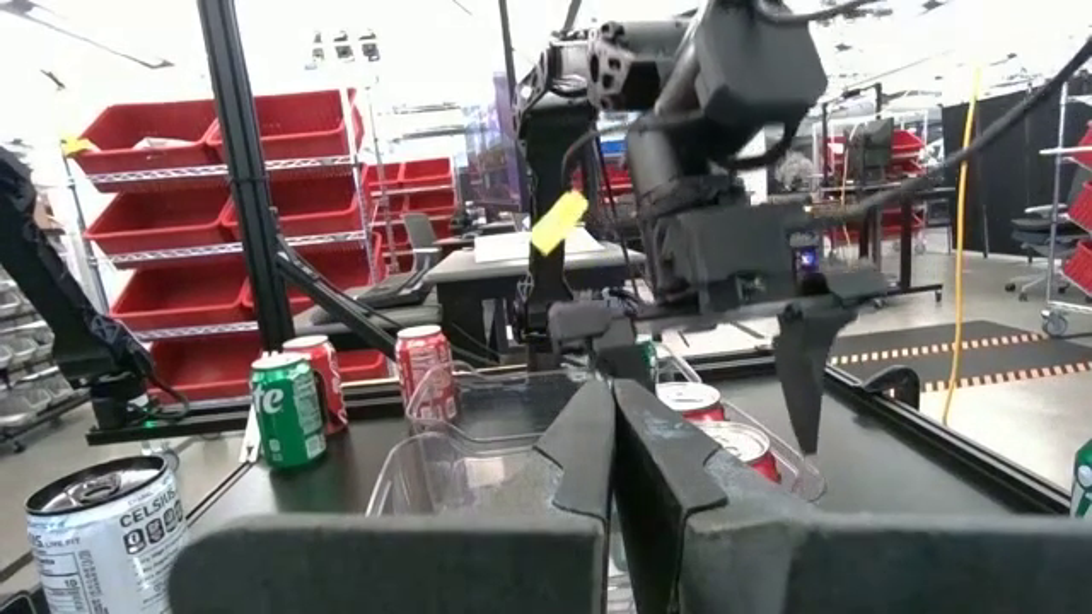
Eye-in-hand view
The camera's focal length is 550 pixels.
What is the depth value of the green can seen at x=282, y=376? -> Seen from the camera, the green can seen at x=282, y=376 lies at a depth of 614 millimeters.
What is the depth value of the red can seen at x=313, y=347? -> Seen from the camera, the red can seen at x=313, y=347 lies at a depth of 687 millimeters.
What is the depth value of the silver can seen at x=104, y=514? -> Seen from the camera, the silver can seen at x=104, y=514 lies at a depth of 249 millimeters.
Along its longest axis, how long is the green can seen at x=282, y=376? -> Judging from the image, the green can seen at x=282, y=376 is about 130 millimeters long.
